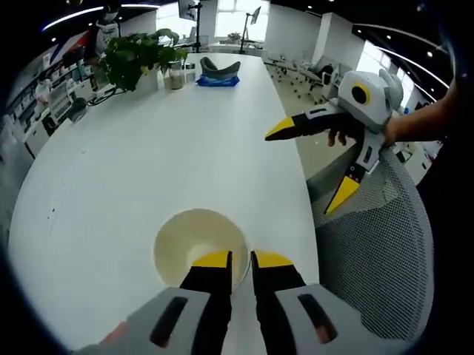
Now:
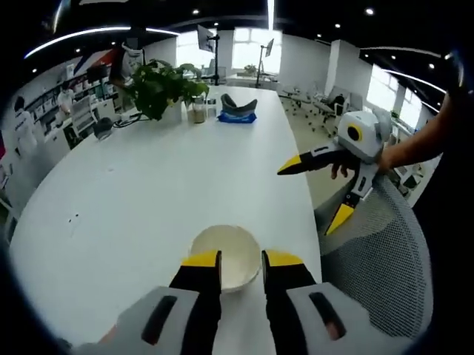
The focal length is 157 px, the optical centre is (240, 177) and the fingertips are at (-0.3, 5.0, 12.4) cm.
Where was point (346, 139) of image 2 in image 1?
[348, 101]
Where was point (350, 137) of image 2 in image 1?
[355, 99]
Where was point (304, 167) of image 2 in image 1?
[297, 131]
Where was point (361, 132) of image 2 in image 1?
[369, 93]
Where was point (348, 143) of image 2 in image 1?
[350, 106]
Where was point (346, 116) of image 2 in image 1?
[351, 75]
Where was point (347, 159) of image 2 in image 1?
[347, 125]
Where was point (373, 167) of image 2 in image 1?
[379, 137]
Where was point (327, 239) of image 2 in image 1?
[323, 216]
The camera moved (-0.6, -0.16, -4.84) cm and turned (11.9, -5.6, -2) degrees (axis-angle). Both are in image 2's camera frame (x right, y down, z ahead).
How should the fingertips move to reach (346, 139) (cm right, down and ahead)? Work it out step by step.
Same point in image 1: (348, 101)
Lens distortion: too large to triangulate
Depth by eye ≈ 20.0 cm
Right of the camera ≈ 16.5 cm
Down from the camera ≈ -5.9 cm
Offset = (right, down, depth) − fingertips = (16.5, -5.9, 20.0) − (-0.3, 5.0, 12.4) = (16.8, -10.9, 7.6) cm
Is that point where the fingertips would close? no
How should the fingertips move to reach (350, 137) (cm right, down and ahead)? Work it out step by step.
Same point in image 1: (355, 99)
Lens distortion: too large to triangulate
Depth by eye ≈ 18.7 cm
Right of the camera ≈ 16.4 cm
Down from the camera ≈ -5.9 cm
Offset = (right, down, depth) − fingertips = (16.4, -5.9, 18.7) − (-0.3, 5.0, 12.4) = (16.7, -10.9, 6.3) cm
Is that point where the fingertips would close? no
